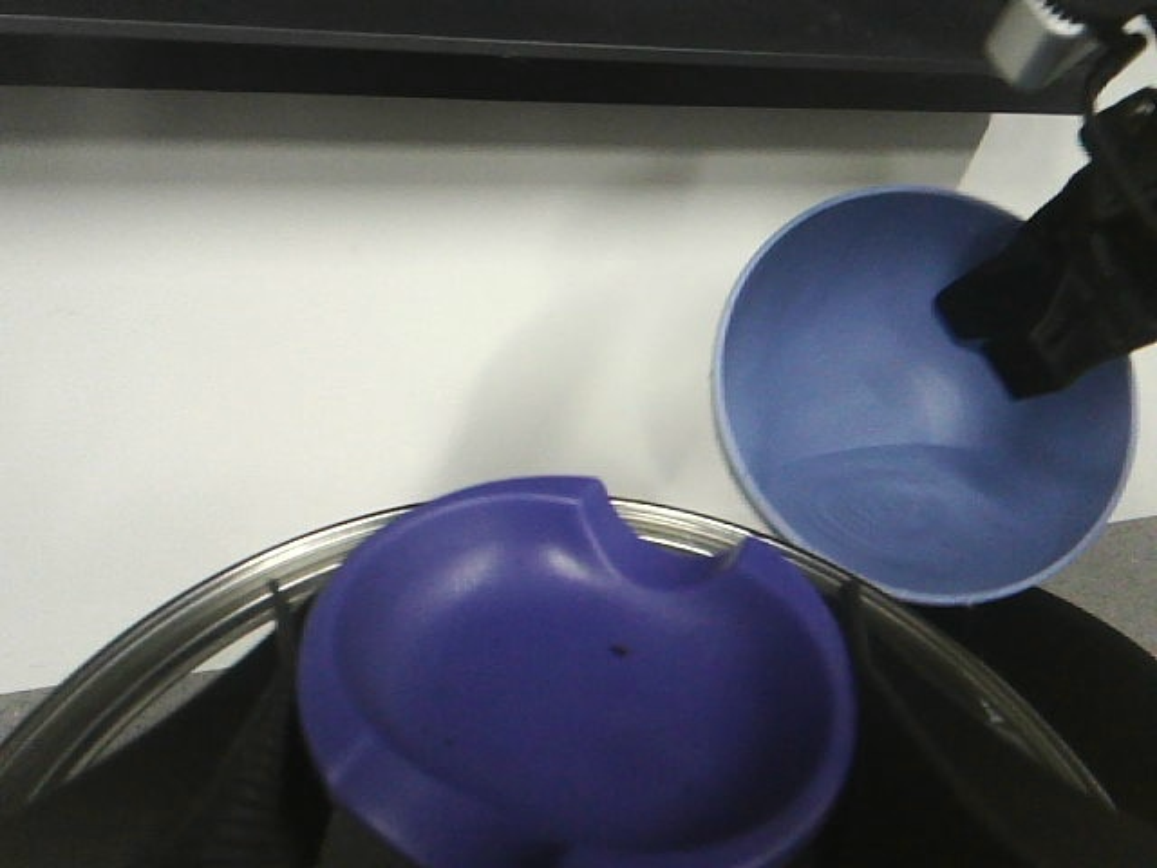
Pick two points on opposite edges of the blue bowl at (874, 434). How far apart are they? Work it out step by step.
Actual span ≈ 13.6 cm
Edges: (782, 229), (1051, 575)
Span in the image = sqrt((1051 - 782)^2 + (575 - 229)^2) = 438 px
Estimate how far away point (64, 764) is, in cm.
14.0
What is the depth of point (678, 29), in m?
0.388
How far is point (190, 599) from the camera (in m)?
0.156
